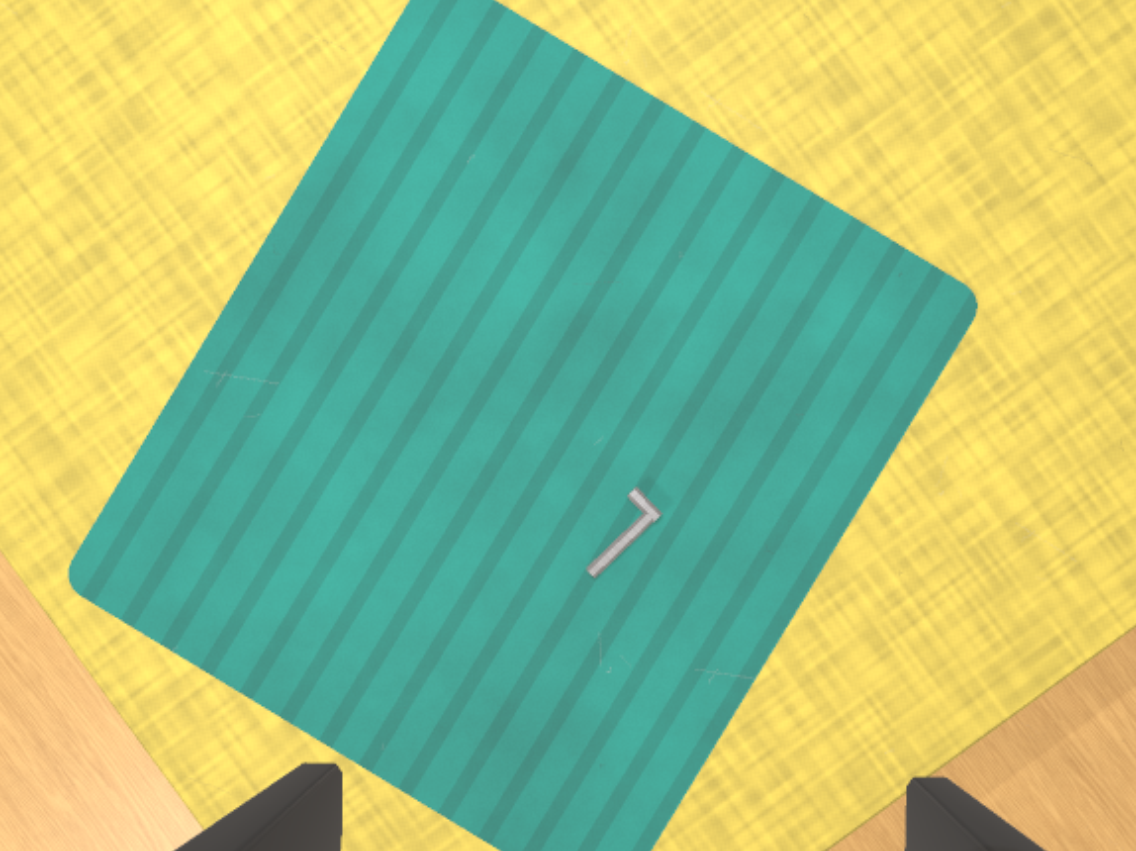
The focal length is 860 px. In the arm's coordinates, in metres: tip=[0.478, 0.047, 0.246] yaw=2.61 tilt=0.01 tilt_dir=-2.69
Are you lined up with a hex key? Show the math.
Hex key: at (626, 535)
Where the gripper would land: (622, 617)
Gap right in the picture ≈ 0.001 m
Gap up in the picture ≈ 0.032 m
Picture right, in the arm's axes = (cos(yaw), sin(yaw)) = (cos(2.61), sin(2.61)) = (-0.862, 0.507)
Picture up, in the arm's axes = (-sin(yaw), cos(yaw)) = (-0.507, -0.862)
Move = gap right * picture right + gap up * picture up = 0.001 * (-0.862, 0.507) + 0.032 * (-0.507, -0.862) = (-0.017, -0.027) m
New position = tip + move = (0.478, 0.047) + (-0.017, -0.027) = (0.461, 0.020) m
Length of the move = sqrt((-0.017)^2 + (-0.027)^2) = 0.032 m
Lined up (within 0.02 m)? 0.032 >= 0.02, so no
